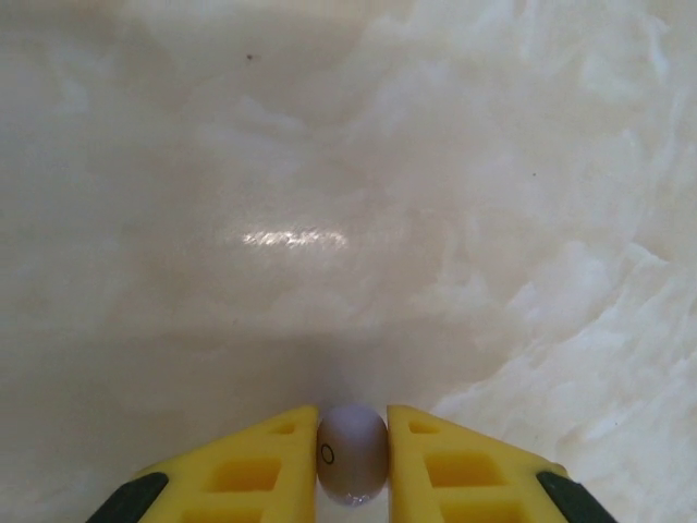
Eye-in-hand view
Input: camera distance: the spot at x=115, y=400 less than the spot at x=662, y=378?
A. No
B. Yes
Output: B. Yes
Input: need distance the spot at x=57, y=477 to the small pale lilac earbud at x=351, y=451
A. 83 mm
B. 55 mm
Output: B. 55 mm
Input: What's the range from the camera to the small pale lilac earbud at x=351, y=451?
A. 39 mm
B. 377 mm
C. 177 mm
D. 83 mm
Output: D. 83 mm
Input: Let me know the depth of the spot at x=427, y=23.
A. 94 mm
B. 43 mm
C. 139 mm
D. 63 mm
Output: A. 94 mm
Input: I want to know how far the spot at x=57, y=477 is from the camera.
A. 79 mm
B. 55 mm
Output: A. 79 mm
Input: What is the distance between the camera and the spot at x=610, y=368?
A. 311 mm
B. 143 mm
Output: B. 143 mm
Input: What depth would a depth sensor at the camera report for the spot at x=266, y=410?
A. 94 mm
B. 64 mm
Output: A. 94 mm
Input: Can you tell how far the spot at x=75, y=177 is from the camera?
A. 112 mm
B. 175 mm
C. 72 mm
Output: C. 72 mm
